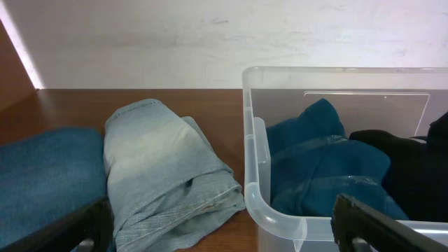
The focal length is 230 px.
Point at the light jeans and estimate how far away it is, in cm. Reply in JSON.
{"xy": [175, 189], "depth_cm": 26.0}
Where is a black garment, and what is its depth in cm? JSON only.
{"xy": [414, 183], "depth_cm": 23.8}
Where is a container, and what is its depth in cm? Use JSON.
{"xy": [390, 100], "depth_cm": 35.6}
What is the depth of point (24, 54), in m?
0.59
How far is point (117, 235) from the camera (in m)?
0.22
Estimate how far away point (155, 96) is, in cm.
58.7
